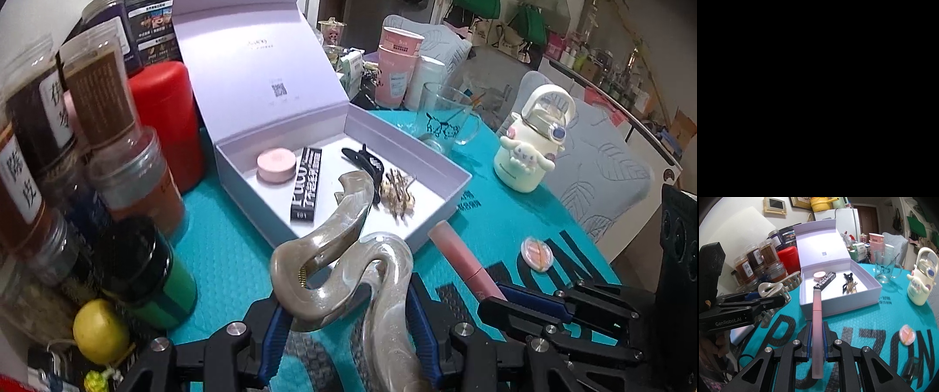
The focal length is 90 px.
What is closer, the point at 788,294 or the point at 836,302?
the point at 788,294

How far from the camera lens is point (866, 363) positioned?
4.9 centimetres

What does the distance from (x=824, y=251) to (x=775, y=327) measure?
35.5 centimetres

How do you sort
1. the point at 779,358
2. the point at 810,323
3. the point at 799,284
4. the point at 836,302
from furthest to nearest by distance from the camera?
1. the point at 836,302
2. the point at 799,284
3. the point at 810,323
4. the point at 779,358

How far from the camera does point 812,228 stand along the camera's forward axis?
1.244 feet

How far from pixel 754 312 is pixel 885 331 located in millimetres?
255

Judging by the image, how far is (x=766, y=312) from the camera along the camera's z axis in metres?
0.124

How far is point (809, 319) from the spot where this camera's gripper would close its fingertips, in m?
0.117

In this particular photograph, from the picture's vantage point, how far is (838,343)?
0.075 m

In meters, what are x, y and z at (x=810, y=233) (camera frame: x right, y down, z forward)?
(-0.035, -0.339, 0.386)

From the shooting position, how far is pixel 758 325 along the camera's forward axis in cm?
26.1

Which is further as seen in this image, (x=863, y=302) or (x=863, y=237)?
(x=863, y=237)

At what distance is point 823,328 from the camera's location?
4.17 inches

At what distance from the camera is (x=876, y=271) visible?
291 mm

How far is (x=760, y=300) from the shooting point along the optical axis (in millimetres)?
110

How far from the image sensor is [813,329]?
112 mm

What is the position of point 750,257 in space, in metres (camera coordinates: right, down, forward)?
(-0.258, -0.163, 0.259)

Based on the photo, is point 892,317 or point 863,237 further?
point 863,237

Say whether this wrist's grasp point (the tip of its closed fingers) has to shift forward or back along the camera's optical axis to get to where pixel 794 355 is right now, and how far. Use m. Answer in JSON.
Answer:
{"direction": "back", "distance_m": 0.064}

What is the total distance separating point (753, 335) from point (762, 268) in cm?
25.7

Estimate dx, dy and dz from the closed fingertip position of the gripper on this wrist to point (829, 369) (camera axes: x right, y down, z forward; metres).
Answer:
(0.022, 0.102, 0.013)

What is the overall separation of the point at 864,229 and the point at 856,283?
391.0 centimetres

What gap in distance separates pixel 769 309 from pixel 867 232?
4139 millimetres

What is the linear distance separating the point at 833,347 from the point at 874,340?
0.150 m

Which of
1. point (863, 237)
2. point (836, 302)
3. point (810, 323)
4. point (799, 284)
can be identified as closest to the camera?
point (810, 323)

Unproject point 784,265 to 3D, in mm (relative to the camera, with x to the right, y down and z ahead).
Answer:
(-141, -148, 360)

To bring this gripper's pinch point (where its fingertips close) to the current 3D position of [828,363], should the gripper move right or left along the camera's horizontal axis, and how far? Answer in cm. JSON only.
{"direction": "right", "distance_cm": 2.1}
